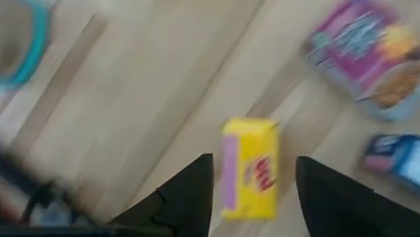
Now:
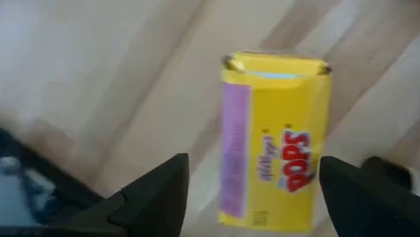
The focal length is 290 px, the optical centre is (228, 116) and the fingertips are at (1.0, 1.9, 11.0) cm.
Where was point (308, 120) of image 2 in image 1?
[269, 151]
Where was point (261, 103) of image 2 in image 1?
[244, 143]
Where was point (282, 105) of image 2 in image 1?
[254, 144]
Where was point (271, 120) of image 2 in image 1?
[249, 152]
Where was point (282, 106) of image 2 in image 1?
[254, 145]
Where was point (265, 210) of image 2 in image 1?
[249, 203]
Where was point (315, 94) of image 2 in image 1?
[270, 138]
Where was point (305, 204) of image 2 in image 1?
[271, 199]
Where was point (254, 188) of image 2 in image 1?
[241, 191]
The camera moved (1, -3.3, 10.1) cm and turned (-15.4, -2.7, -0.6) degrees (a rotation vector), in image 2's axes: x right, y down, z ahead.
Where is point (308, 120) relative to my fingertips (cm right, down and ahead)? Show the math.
In image 1: (269, 151)
Lens distortion: small
Without the rotation = (269, 151) rotated by (15.4, 2.7, 0.6) degrees = (283, 73)
Parallax in y = 73 - 120 = -47 px
Pixels from centre = 73 - 116 = -43 px
Depth = (focal length * move down - pixels from centre * move ahead) / parallax = (290 * (-3.3) - (-43) * 10.1) / (-47) = (-957 - (-434.3)) / (-47) = -522.7 / (-47) = 11.1 cm
Right of the camera = (x - centre x) * depth / focal length = (308 - 228) * 11.1 / 290 = 3.1 cm
Down from the camera = (y - centre y) * depth / focal length = (120 - 116) * 11.1 / 290 = 0.2 cm
Offset = (right, down, depth) - fingertips = (3.1, 0.2, 11.1) - (1.0, 1.9, 11.0) = (2.1, -1.7, 0.1) cm
Between the fingers? maybe
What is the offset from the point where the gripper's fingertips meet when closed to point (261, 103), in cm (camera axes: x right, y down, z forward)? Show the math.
In image 1: (244, 143)
Lens distortion: small
Without the rotation = (244, 143) rotated by (15.4, 2.7, 0.6) degrees = (258, 65)
Parallax in y = 65 - 103 = -38 px
Pixels from centre = 65 - 116 = -51 px
Depth = (focal length * move down - pixels from centre * move ahead) / parallax = (290 * (-3.3) - (-51) * 10.1) / (-38) = (-957 - (-515.1)) / (-38) = -441.9 / (-38) = 11.6 cm
Right of the camera = (x - centre x) * depth / focal length = (261 - 228) * 11.6 / 290 = 1.3 cm
Down from the camera = (y - centre y) * depth / focal length = (103 - 116) * 11.6 / 290 = -0.5 cm
Offset = (right, down, depth) - fingertips = (1.3, -0.5, 11.6) - (1.0, 1.9, 11.0) = (0.3, -2.4, 0.6) cm
Between the fingers? no
